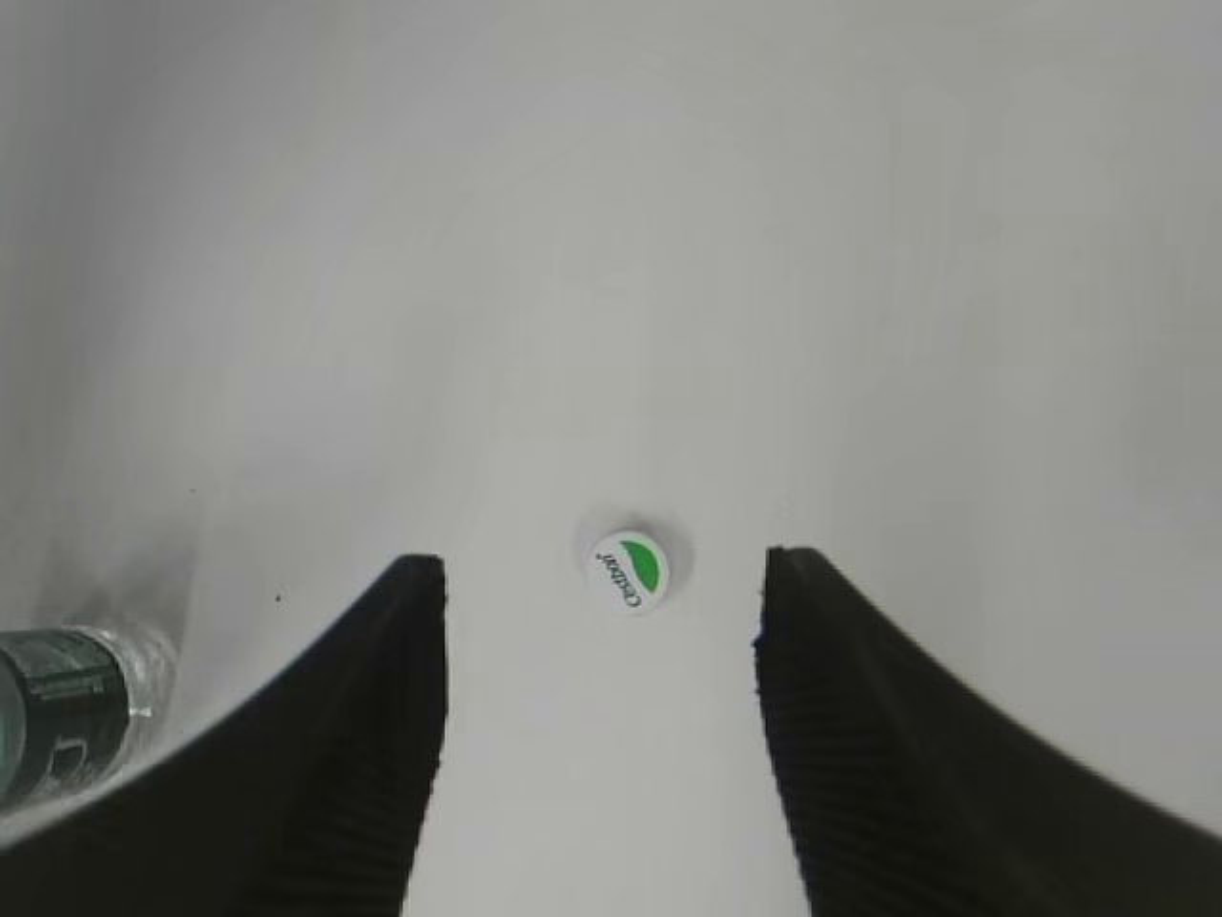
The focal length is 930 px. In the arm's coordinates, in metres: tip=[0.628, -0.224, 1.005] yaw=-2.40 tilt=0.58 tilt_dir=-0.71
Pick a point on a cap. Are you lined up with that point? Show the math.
Cap: pixel (629, 566)
Going straight down, the gripper lands at: (643, 581)
Error right in the image ≈ -0.004 m
Error up in the image ≈ 0.005 m
Image right, in the arm's axes = (cos(yaw), sin(yaw)) = (cos(-2.40), sin(-2.40)) = (-0.737, -0.675)
Image up, in the arm's axes = (-sin(yaw), cos(yaw)) = (0.675, -0.737)
Move = error right × image right + error up × image up = -0.004 × (-0.737, -0.675) + 0.005 × (0.675, -0.737) = (0.006, -0.001) m
New position = tip + move = (0.628, -0.224) + (0.006, -0.001) = (0.634, -0.225) m
Length of the move = √(0.006² + (-0.001)²) = 0.006 m
Lined up (within 0.02 m)? 0.006 < 0.02, so yes
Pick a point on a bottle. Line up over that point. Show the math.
Bottle: pixel (67, 709)
Going straight down, the gripper lands at: (643, 581)
Error right in the image ≈ -0.179 m
Error up in the image ≈ -0.037 m
Image right, in the arm's axes = (cos(yaw), sin(yaw)) = (cos(-2.40), sin(-2.40)) = (-0.737, -0.675)
Image up, in the arm's axes = (-sin(yaw), cos(yaw)) = (0.675, -0.737)
Move = error right × image right + error up × image up = -0.179 × (-0.737, -0.675) + (-0.037) × (0.675, -0.737) = (0.107, 0.148) m
New position = tip + move = (0.628, -0.224) + (0.107, 0.148) = (0.735, -0.076) m
Length of the move = √(0.107² + 0.148²) = 0.183 m
Lined up already (within 0.02 m)? 0.183 ≥ 0.02, so no
